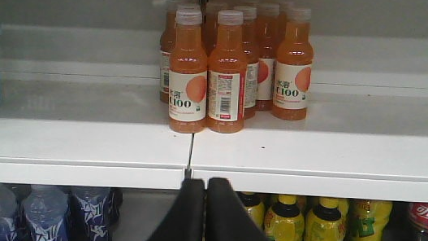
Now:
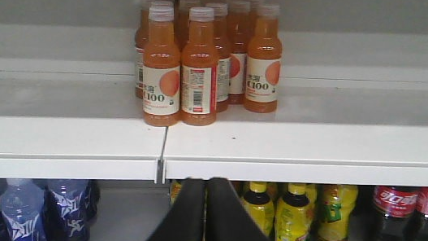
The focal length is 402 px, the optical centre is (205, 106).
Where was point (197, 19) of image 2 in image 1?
[226, 22]
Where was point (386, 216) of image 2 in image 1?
[422, 232]
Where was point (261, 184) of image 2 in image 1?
[290, 196]
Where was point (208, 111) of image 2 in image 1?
[235, 119]
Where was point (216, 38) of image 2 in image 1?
[244, 43]
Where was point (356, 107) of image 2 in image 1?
[391, 116]
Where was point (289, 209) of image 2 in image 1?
[320, 223]
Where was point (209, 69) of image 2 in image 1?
[237, 75]
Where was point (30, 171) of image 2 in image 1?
[54, 177]
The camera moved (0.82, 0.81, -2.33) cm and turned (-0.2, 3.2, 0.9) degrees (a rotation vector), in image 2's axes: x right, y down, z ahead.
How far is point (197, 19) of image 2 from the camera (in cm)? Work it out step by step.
Match in image 1: (226, 22)
Lens distortion: small
With the camera's turn undone = (226, 22) rotated by (0.2, -3.2, -0.9) degrees = (202, 20)
Parallax in x = 202 - 197 = 5 px, too small to triangulate
Depth by eye ≈ 63.9 cm
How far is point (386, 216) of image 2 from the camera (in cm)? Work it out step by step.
Match in image 1: (422, 232)
Lens distortion: small
With the camera's turn undone = (422, 232) rotated by (0.2, -3.2, -0.9) degrees = (395, 224)
Parallax in x = 395 - 386 = 9 px, too small to triangulate
Depth by eye ≈ 79.3 cm
